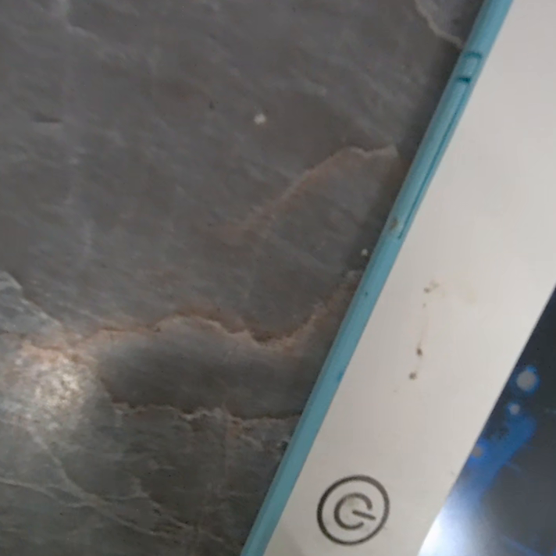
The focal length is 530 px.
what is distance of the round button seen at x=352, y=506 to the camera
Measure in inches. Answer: About 3.7 inches.
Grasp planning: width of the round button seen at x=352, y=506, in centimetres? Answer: It's about 1.3 centimetres across.
